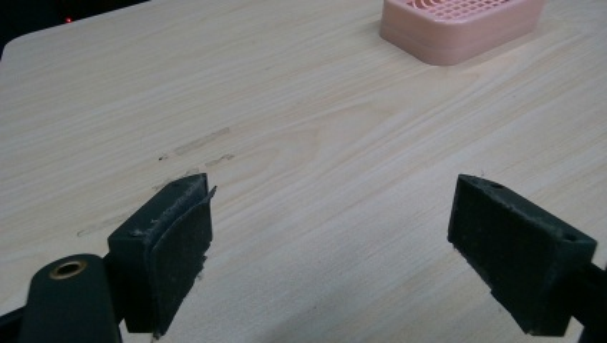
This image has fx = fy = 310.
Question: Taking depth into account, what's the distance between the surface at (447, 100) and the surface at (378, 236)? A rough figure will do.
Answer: 12 centimetres

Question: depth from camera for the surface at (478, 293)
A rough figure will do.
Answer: 13 centimetres

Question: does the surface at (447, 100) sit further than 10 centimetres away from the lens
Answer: yes

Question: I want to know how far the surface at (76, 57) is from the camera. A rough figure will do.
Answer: 32 centimetres

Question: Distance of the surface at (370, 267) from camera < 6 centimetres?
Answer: no

